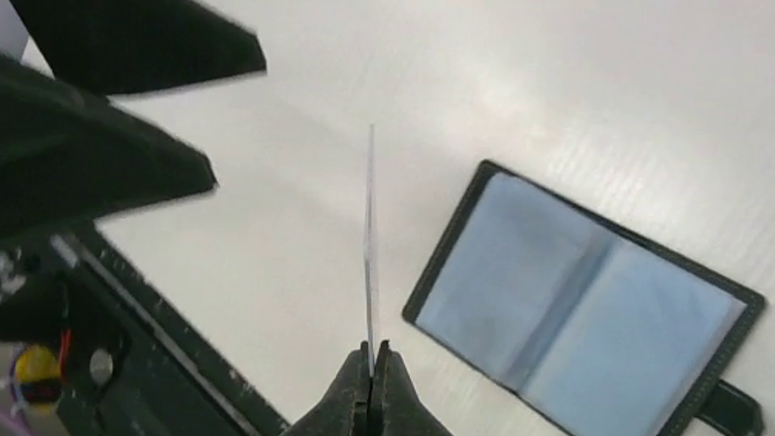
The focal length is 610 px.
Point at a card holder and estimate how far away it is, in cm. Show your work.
Position in the image: (610, 333)
Edge pixels: (433, 254), (762, 416)
Span in the image = sqrt((762 - 433)^2 + (416 - 254)^2) = 367 px
Actual span ≈ 18.0 cm
Depth = focal length * actual span / span in the image = 610 * 18.0 / 367 = 29.9 cm
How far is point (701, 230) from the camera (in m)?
0.281
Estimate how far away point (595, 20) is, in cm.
31.4
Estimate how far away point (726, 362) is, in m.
0.270
